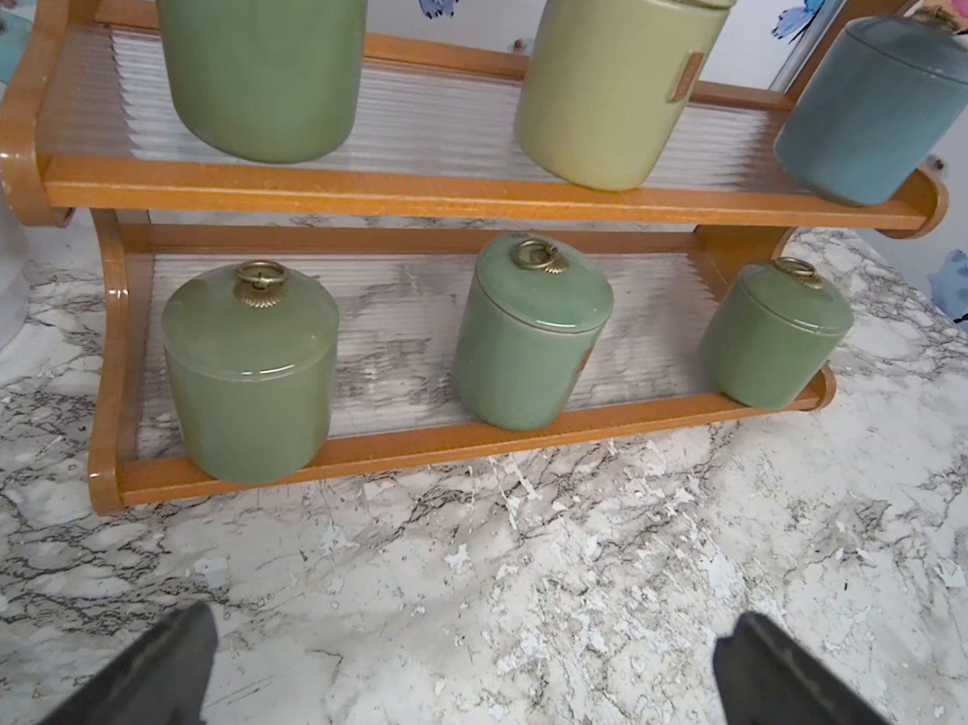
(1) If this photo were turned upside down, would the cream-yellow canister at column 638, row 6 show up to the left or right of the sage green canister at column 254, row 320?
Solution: left
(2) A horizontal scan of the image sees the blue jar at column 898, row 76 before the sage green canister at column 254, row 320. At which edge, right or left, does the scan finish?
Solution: left
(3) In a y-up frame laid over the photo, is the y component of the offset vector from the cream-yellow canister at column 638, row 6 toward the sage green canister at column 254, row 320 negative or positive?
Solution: negative
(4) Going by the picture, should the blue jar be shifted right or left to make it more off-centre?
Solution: right
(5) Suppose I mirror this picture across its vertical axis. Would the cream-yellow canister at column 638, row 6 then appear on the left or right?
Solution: left
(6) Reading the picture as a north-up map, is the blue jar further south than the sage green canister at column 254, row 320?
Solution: no
